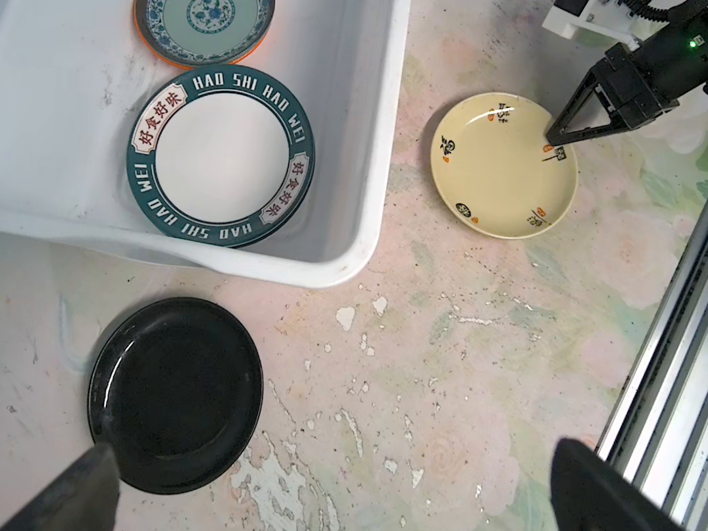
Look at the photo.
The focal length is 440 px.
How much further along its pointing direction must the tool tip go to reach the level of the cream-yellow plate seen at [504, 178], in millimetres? 366 millimetres
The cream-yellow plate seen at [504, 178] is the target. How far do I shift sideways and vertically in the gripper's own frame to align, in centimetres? Right: 18.8 centimetres / down: 9.8 centimetres
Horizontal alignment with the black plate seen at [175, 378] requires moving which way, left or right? Left
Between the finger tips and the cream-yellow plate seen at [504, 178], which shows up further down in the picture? The finger tips
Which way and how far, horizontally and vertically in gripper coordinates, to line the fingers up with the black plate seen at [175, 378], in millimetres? Left: 136 millimetres / down: 218 millimetres
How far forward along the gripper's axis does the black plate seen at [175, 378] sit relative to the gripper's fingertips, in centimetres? 23.0 centimetres
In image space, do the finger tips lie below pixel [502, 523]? No
